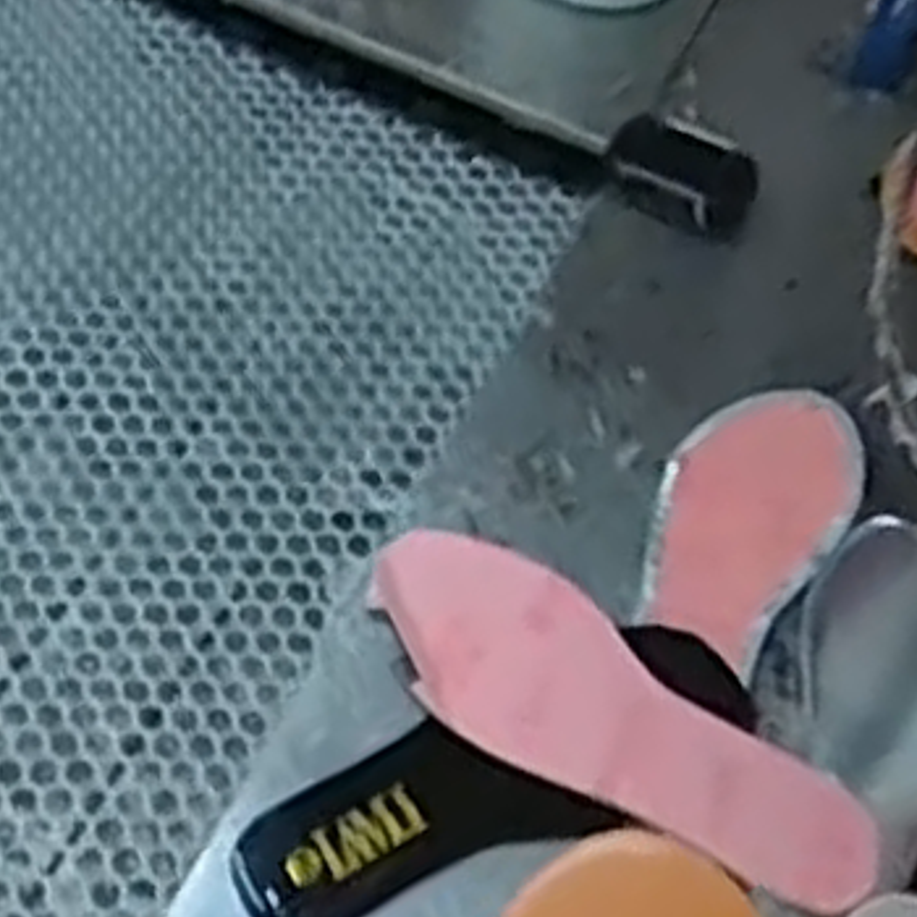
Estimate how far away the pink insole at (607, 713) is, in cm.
74.8
